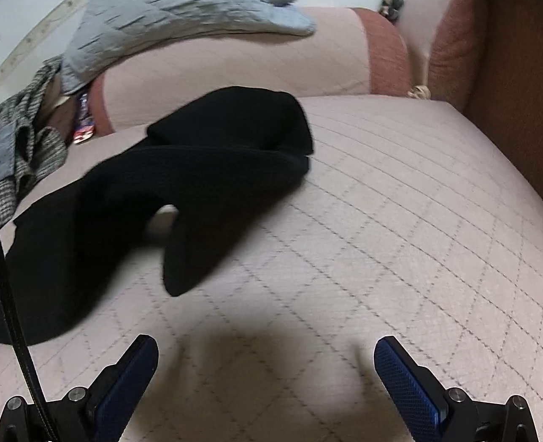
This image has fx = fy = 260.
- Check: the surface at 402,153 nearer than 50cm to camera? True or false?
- true
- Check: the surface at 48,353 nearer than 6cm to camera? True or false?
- false
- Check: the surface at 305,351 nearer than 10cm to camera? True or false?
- false
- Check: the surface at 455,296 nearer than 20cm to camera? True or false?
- true
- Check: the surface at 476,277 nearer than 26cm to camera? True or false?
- true
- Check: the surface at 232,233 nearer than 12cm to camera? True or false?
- false
